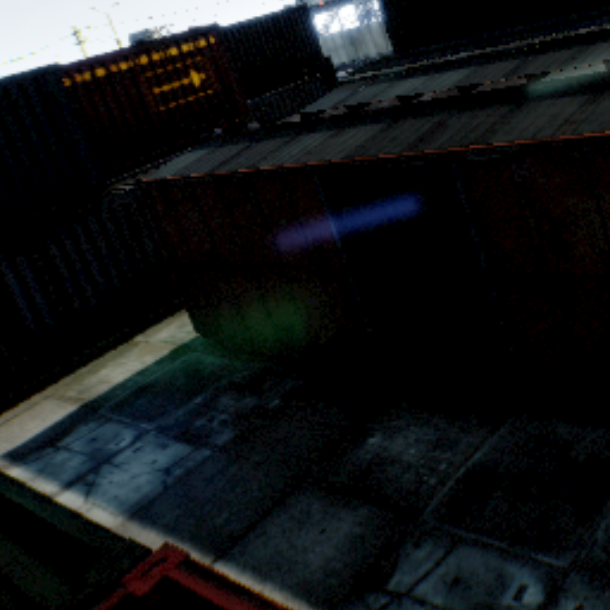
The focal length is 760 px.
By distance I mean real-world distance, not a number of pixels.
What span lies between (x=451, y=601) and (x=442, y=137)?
4.98 meters

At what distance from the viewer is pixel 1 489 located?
20.5 feet

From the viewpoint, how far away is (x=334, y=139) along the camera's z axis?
444 inches

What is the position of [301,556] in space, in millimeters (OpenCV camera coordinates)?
(96, 2589, 9290)

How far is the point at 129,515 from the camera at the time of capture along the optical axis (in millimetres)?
11588

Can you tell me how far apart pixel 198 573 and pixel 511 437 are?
5.89m

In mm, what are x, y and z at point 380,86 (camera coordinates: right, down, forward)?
(1528, -4527, 15297)

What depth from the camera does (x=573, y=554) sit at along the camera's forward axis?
296 inches

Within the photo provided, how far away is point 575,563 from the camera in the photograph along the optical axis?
7.41 m

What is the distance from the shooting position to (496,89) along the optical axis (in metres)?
9.32

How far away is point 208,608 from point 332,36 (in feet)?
213

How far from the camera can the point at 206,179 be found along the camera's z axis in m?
12.9

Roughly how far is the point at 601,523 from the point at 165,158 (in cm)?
1602

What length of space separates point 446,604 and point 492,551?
67cm

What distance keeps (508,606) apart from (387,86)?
34.2ft

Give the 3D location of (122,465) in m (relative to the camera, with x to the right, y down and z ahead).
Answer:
(-2.48, 2.16, 12.98)

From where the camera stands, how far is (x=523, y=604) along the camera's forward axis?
7310 millimetres

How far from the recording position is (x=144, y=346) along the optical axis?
17.5 m
